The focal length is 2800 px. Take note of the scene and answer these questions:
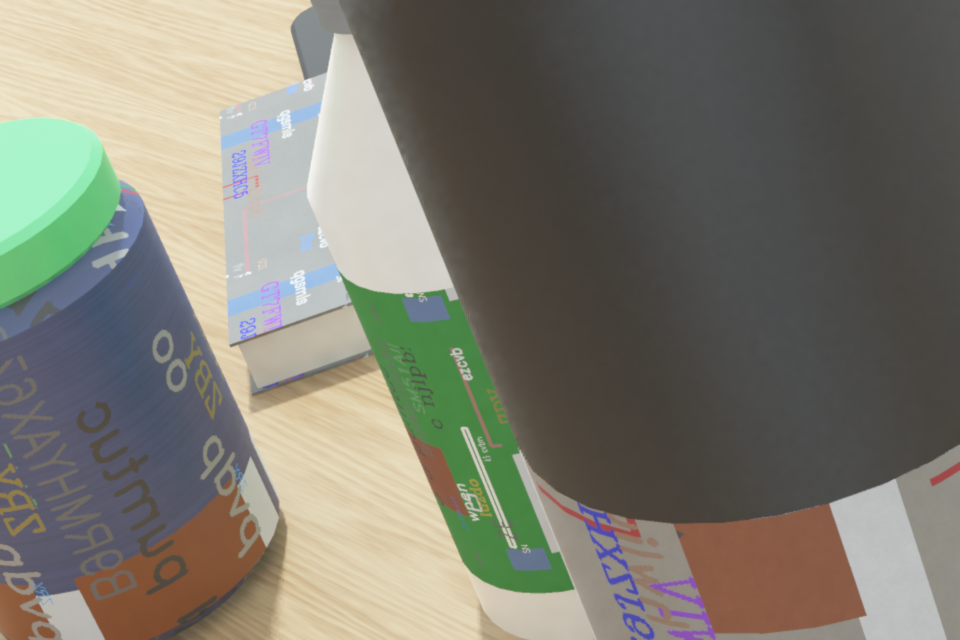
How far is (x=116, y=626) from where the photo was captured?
2.225 ft

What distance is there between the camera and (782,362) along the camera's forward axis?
0.372 m

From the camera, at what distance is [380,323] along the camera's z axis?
0.600 m

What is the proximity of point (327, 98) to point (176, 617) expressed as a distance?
0.156m

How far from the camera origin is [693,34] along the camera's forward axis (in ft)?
1.139

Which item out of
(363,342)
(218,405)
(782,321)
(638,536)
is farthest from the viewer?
(363,342)

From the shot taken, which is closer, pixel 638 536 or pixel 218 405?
pixel 638 536

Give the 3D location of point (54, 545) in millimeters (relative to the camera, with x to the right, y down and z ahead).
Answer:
(-101, 54, 665)

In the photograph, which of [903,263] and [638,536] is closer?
[903,263]

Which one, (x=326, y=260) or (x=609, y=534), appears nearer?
(x=609, y=534)

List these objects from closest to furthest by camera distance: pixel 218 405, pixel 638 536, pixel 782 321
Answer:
pixel 782 321 → pixel 638 536 → pixel 218 405

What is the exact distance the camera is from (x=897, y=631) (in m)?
0.396

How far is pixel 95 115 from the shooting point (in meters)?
0.966

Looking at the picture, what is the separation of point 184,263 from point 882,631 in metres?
0.484

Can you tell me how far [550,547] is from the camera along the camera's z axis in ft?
2.033

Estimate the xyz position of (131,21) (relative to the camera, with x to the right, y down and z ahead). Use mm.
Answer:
(-128, -109, 1026)

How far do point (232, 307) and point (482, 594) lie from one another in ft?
0.543

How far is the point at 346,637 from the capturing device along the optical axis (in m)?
0.665

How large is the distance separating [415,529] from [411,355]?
0.339 ft

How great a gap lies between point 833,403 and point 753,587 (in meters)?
0.033

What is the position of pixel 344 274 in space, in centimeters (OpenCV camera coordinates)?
(-2.9, -1.0, 60.2)

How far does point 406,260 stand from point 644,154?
230 millimetres

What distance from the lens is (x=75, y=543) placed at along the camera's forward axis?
0.665m
